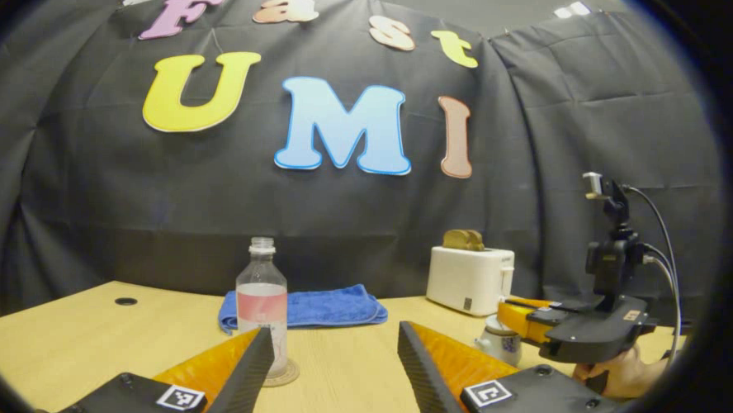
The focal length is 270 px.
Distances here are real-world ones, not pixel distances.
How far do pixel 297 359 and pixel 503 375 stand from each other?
1.163ft

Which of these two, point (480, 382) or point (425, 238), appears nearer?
point (480, 382)

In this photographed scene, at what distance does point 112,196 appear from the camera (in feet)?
1.582

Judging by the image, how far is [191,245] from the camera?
1.842ft

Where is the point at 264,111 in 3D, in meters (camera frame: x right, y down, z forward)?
(-0.275, -0.304, 0.652)

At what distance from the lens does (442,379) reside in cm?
8.1

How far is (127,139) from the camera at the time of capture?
0.506m

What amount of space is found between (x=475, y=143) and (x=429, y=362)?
3.032 feet

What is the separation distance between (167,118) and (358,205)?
2.057ft

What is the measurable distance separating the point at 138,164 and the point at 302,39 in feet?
2.302

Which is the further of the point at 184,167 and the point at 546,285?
the point at 546,285

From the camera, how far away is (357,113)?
72.7 cm

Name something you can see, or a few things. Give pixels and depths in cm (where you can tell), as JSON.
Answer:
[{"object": "clear water bottle", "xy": [261, 307]}, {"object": "round coaster", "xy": [284, 375], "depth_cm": 27.5}, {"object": "white toaster", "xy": [469, 278], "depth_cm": 57.0}, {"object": "small white teapot", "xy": [500, 339], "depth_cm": 28.2}, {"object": "folded blue towel", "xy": [314, 306], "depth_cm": 53.7}]

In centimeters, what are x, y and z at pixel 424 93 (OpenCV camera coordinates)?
(21.3, -44.1, 82.7)

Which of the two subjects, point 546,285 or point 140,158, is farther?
point 546,285

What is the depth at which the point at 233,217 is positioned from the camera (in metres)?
0.600

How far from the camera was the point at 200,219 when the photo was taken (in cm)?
57.1

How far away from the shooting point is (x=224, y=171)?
602 millimetres
